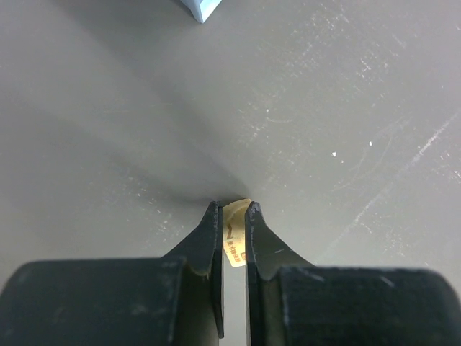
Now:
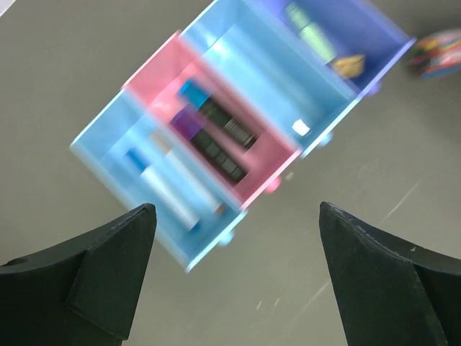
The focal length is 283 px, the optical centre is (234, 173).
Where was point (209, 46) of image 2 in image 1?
out of view
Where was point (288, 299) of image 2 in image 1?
[393, 136]
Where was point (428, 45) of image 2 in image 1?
out of view
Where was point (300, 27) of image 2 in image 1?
out of view
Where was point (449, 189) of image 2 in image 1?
out of view
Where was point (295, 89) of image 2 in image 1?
out of view
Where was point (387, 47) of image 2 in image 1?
out of view
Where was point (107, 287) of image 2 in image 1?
on the gripper
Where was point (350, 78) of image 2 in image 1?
out of view
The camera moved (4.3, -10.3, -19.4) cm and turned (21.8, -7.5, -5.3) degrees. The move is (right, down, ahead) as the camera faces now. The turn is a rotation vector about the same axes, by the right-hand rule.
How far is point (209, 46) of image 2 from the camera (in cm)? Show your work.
Match in image 1: out of view, so can't triangulate
Depth by eye ≈ 33.3 cm
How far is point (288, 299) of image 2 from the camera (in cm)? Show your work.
Match in image 1: (393, 136)
Lens distortion: small
Without the rotation = (393, 136) rotated by (-21.8, 7.5, 5.3) degrees = (451, 266)
Parallax in x = 451 - 288 = 163 px
Pixels from centre = 451 - 234 = 217 px
Depth = (focal length × move right - pixels from centre × move ahead) / parallax = (283 × 4.3 - 217 × (-19.4)) / 163 = (1216.9 - (-4209.8)) / 163 = 5426.7 / 163 = 33.3 cm
